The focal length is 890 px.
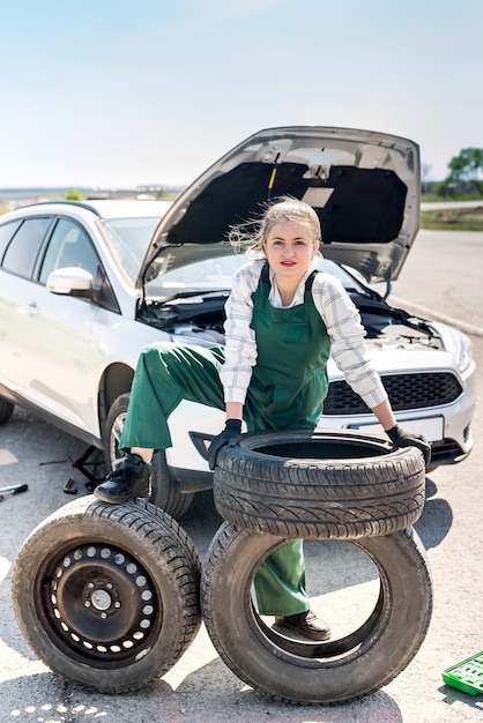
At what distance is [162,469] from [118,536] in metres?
1.38

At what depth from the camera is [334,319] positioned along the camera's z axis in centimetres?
331

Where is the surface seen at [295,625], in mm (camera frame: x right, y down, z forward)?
(222, 1092, 3662)

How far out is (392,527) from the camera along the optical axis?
295 centimetres

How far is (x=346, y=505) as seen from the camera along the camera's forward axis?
2865 millimetres

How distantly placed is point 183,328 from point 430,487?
6.48ft

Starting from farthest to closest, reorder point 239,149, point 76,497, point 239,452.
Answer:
point 76,497
point 239,149
point 239,452

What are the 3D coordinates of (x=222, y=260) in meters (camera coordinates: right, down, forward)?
(-0.12, -0.65, 5.66)

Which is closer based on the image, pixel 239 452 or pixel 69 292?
pixel 239 452

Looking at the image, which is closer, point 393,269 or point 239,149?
point 239,149

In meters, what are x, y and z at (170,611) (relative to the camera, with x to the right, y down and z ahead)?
(-0.25, 0.89, 3.14)

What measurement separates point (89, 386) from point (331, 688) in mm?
2628

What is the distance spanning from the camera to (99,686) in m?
3.22

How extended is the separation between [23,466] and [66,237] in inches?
64.0

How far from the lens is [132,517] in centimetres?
321

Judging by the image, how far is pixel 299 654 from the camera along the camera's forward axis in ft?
11.1

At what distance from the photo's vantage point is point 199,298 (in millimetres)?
5312

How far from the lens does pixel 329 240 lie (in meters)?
5.68

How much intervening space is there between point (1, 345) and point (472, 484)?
3.45m

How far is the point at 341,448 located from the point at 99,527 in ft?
3.22

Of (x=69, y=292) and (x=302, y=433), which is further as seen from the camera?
(x=69, y=292)

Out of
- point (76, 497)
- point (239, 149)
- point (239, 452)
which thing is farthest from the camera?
point (76, 497)

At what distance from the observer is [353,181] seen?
5.17 m
